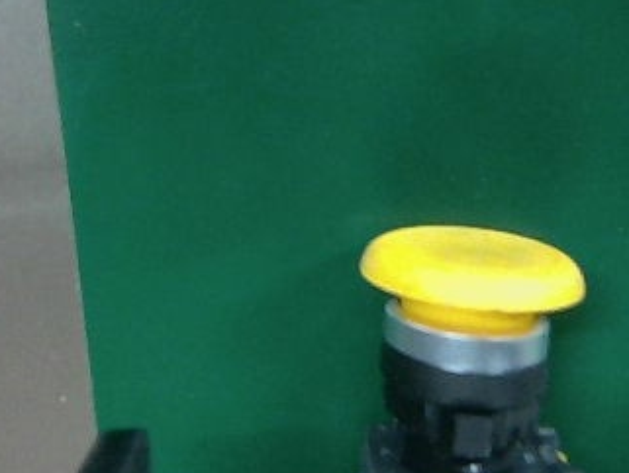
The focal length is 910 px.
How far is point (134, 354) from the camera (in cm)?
17.0
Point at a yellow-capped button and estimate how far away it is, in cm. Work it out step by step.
Pixel: (461, 279)
Endpoints: (360, 266), (582, 294)
Size in pixels = sqrt((582 - 360)^2 + (294 - 266)^2) = 224 px
Real size: about 4.0 cm
Distance from the camera = focal length * real size / size in pixels = 910 * 4.0 / 224 = 16.2 cm
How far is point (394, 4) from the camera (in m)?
0.17
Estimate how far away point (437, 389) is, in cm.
15.2
